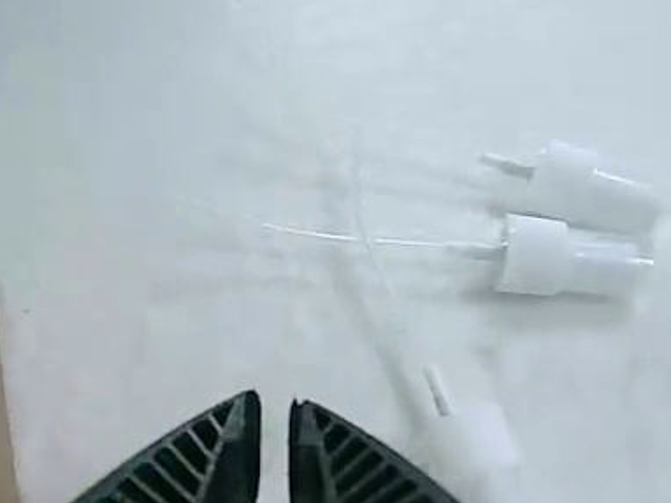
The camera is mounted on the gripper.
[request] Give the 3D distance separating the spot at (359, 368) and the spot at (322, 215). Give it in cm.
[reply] Best guess: 6.5 centimetres.
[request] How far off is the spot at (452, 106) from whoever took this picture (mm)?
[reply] The spot at (452, 106) sits about 323 millimetres away.
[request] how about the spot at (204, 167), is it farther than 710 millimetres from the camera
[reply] no
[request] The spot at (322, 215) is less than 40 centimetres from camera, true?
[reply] yes
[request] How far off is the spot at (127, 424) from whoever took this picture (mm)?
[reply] 240 millimetres, roughly.
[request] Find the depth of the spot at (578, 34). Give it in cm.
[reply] The spot at (578, 34) sits about 34.7 centimetres away.
